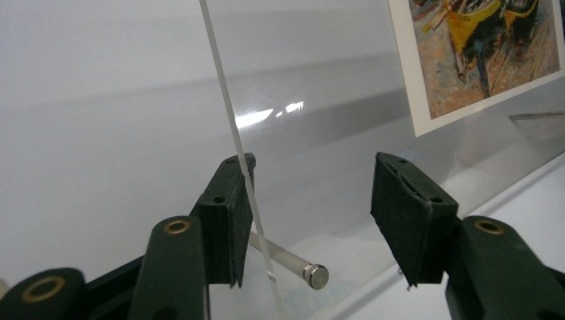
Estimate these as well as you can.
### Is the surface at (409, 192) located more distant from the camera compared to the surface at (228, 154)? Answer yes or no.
no

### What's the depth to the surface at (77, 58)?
19.6 cm

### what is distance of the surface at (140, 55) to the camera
21.3 cm

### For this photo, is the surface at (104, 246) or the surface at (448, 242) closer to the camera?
the surface at (448, 242)

